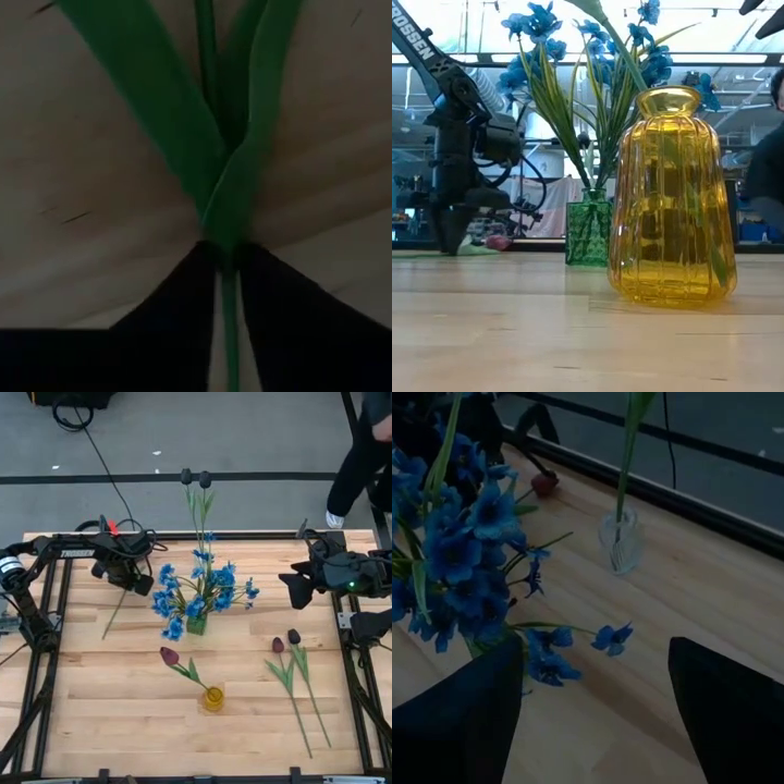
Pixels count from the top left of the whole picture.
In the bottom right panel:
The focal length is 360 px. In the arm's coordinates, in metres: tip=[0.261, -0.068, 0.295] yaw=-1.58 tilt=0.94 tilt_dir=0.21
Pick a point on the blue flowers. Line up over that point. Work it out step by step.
Blue flowers: pixel (432, 555)
Spot straight below the gripper: (665, 759)
Error right in the image ≈ -0.101 m
Error up in the image ≈ 0.082 m
Image right, in the arm's axes = (cos(yaw), sin(yaw)) = (cos(-1.58), sin(-1.58)) = (-0.009, -1.000)
Image up, in the arm's axes = (-sin(yaw), cos(yaw)) = (1.000, -0.009)
Move = error right × image right + error up × image up = -0.101 × (-0.009, -1.000) + 0.082 × (1.000, -0.009) = (0.083, 0.100) m
New position = tip + move = (0.261, -0.068) + (0.083, 0.100) = (0.344, 0.032) m
Distance to move = √(0.083² + 0.100²) = 0.130 m
Lined up to begin with (within 0.02 m)? 0.130 ≥ 0.02, so no
